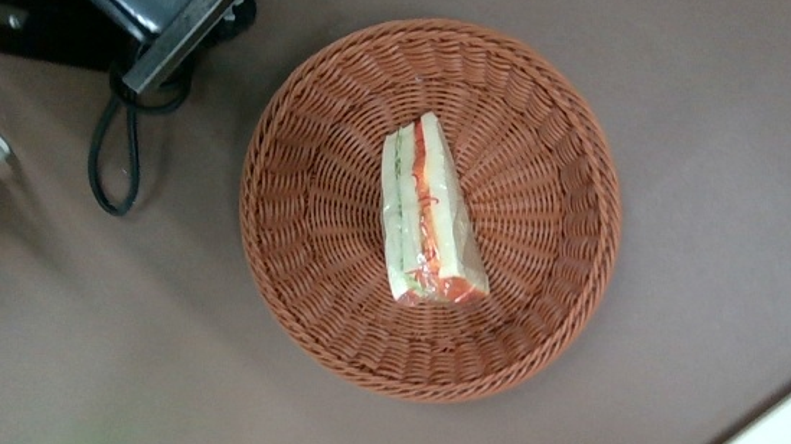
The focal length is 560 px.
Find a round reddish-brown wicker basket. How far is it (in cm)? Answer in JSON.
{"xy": [562, 283], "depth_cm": 45.1}
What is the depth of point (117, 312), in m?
0.532
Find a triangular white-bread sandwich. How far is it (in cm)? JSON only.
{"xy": [428, 216], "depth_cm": 37.6}
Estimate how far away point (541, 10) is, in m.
0.434
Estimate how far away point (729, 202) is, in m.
0.452
